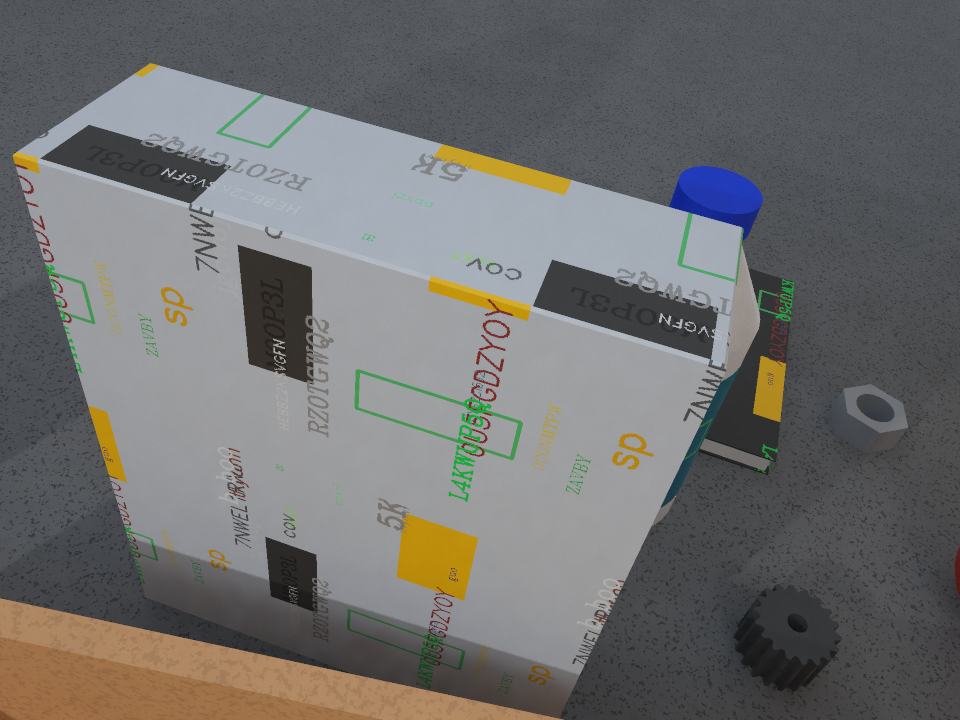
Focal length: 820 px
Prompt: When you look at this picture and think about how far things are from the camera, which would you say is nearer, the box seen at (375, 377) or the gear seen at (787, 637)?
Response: box

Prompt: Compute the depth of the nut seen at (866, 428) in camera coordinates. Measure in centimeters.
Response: 42.8

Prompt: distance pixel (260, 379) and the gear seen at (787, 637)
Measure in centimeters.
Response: 23.5

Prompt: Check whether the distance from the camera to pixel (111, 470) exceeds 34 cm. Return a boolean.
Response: False

